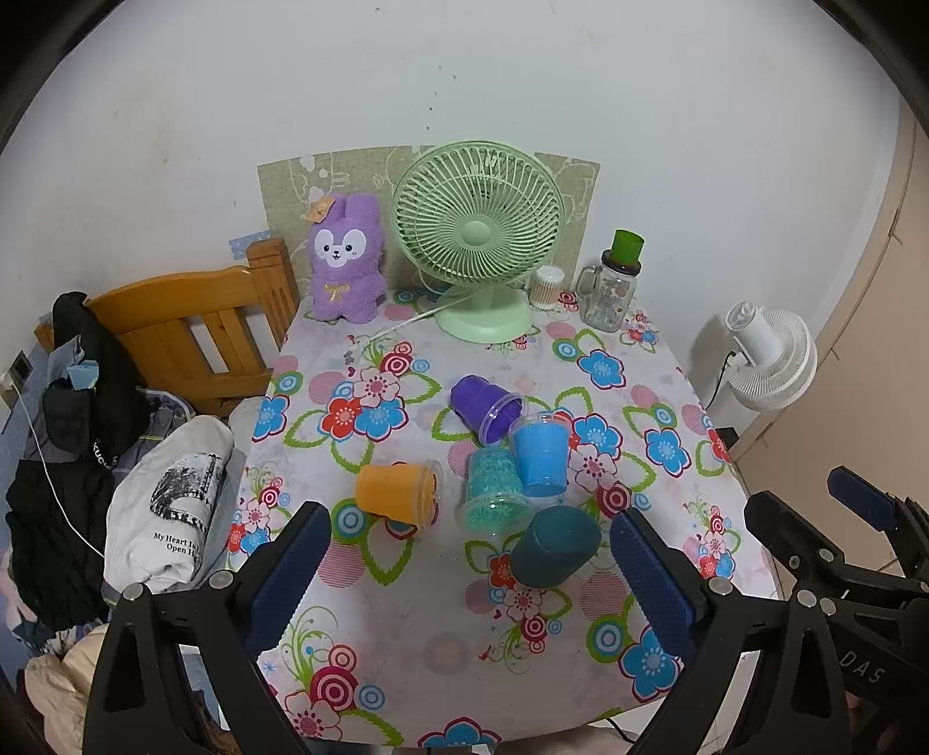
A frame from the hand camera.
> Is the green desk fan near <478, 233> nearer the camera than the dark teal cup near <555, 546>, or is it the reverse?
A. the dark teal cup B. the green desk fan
A
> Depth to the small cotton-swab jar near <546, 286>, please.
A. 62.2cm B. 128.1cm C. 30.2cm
A
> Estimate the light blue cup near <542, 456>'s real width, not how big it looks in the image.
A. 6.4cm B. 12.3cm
A
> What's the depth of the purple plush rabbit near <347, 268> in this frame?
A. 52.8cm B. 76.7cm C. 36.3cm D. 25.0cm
A
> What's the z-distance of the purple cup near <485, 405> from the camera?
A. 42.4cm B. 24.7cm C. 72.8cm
A
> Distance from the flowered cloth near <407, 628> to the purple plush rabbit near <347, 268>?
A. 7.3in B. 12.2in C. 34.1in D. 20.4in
D
